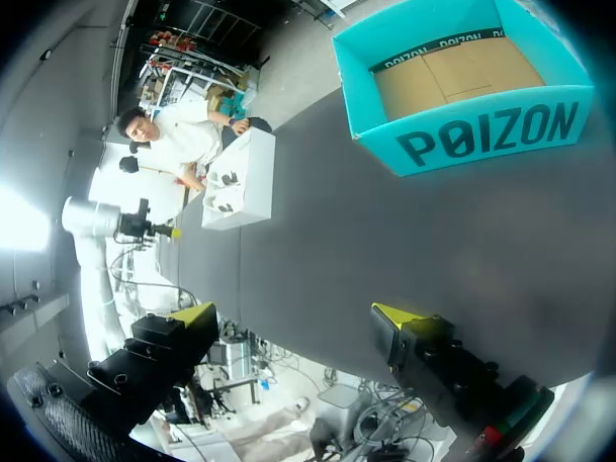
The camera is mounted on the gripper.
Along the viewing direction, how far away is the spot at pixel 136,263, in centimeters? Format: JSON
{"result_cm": 335.4}
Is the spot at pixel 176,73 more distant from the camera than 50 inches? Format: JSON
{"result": true}
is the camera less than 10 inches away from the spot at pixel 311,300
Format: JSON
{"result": false}
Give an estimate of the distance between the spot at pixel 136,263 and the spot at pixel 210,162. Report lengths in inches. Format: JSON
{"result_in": 142.4}
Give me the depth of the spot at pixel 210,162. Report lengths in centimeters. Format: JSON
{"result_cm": 144.6}
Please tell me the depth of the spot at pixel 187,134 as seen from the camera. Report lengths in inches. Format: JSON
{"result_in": 46.9}
